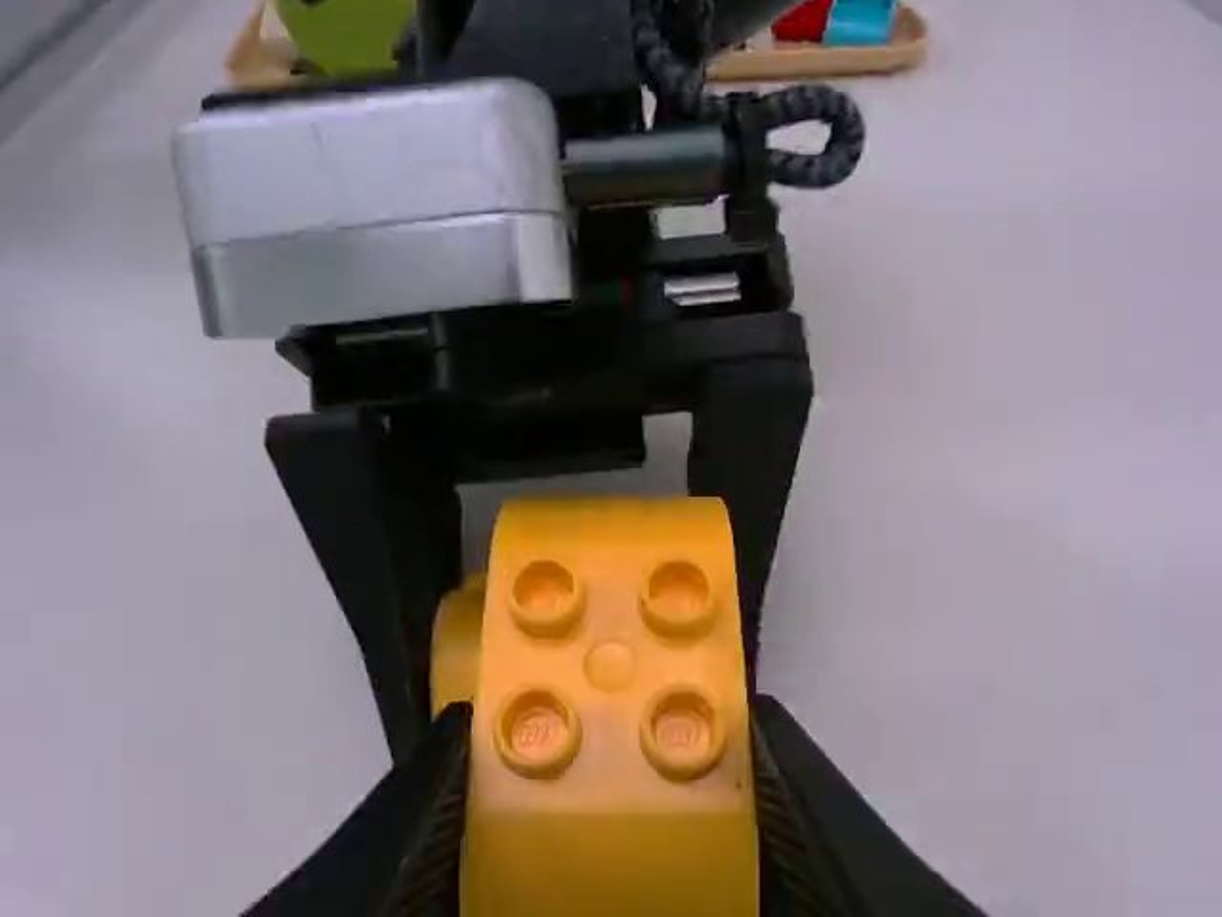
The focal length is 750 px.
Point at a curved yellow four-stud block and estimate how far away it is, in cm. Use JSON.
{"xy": [611, 713], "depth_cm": 8.5}
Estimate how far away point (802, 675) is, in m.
0.178
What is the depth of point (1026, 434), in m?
0.228
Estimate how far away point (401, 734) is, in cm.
14.4
